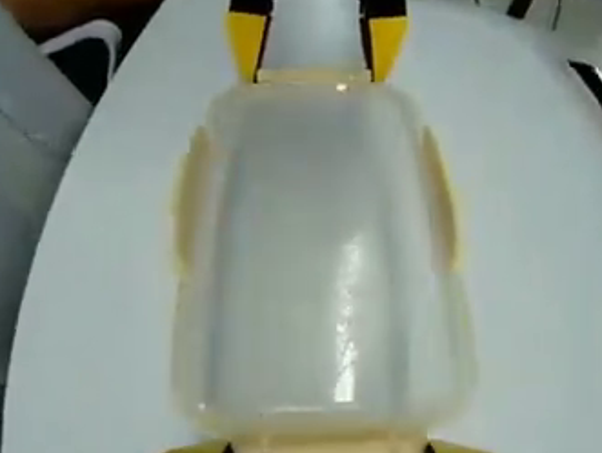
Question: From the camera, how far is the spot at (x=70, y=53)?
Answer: Somewhere near 52.0 centimetres.

